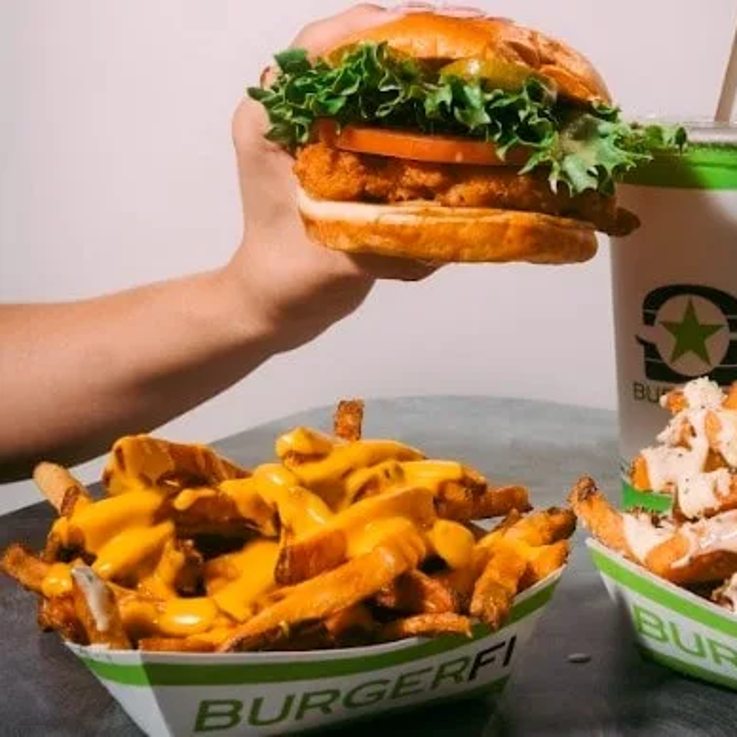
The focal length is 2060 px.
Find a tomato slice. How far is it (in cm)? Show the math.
Location: (418, 145)
Edges: (318, 132), (527, 160)
Span in pixels = √((527 − 318)² + (160 − 132)²) = 211 px
True span ≈ 7.5 cm
Distance = focal length × true span ÷ span in pixels = 2060 × 7.5 ÷ 211 = 73.2 cm
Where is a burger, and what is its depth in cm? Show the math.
Location: (454, 141)
Edges: (268, 118), (679, 145)
Span in pixels = √((679 − 268)² + (145 − 118)²) = 412 px
True span ≈ 14.8 cm
Distance = focal length × true span ÷ span in pixels = 2060 × 14.8 ÷ 412 = 74.0 cm
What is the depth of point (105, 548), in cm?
62.7
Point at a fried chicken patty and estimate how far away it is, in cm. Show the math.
Location: (451, 185)
Edges: (295, 166), (637, 219)
Span in pixels = √((637 − 295)² + (219 − 166)²) = 346 px
True span ≈ 12.5 cm
Distance = focal length × true span ÷ span in pixels = 2060 × 12.5 ÷ 346 = 74.4 cm
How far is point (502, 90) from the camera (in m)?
0.729
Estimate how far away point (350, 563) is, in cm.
60.1
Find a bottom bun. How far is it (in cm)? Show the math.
Location: (447, 232)
Edges: (302, 221), (595, 244)
Span in pixels = √((595 − 302)² + (244 − 221)²) = 294 px
True span ≈ 10.4 cm
Distance = focal length × true span ÷ span in pixels = 2060 × 10.4 ÷ 294 = 72.9 cm
